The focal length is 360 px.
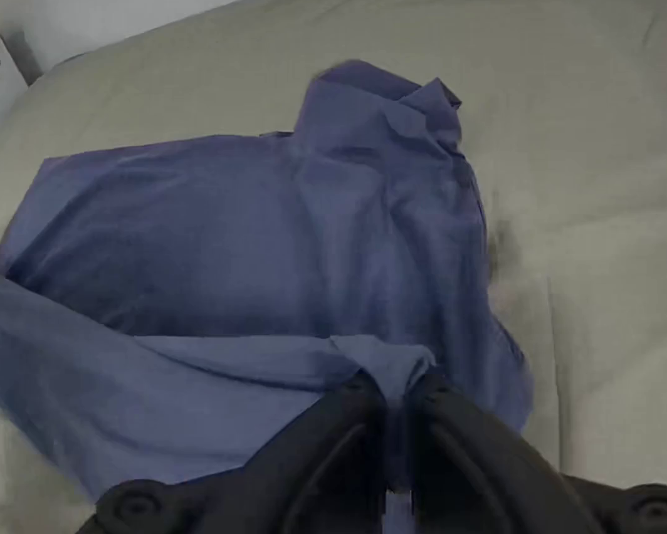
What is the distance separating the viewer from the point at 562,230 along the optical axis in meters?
0.198

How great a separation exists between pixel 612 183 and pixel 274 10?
0.550 metres

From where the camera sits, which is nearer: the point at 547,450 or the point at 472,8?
the point at 547,450

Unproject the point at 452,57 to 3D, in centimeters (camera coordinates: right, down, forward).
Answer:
(11.8, -21.7, 31.1)

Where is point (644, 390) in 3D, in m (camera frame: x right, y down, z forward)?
(0.171, 0.080, 0.144)

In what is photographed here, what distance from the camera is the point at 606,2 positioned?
33.8 cm

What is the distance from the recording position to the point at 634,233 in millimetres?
182

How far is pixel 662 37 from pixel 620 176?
1.123 ft

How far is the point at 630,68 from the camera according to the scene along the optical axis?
25.2cm

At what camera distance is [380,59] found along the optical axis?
332mm

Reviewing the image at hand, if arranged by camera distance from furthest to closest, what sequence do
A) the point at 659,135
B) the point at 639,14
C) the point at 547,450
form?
the point at 639,14
the point at 659,135
the point at 547,450

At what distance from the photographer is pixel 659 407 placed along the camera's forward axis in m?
0.136

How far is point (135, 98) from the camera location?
16.36 inches

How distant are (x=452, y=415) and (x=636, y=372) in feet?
0.535

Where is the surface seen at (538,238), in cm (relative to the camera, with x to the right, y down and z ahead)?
(13.0, -1.6, 20.1)

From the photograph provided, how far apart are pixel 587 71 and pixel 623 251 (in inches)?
8.84

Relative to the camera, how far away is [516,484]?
53 millimetres

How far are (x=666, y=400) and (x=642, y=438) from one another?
0.028 m

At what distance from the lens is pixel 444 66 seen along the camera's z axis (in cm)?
30.5

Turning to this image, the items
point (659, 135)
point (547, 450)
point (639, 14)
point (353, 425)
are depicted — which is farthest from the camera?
point (639, 14)

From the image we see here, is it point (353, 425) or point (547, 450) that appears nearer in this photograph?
point (353, 425)

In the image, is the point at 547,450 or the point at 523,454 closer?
the point at 523,454

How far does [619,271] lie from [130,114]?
53.5 centimetres
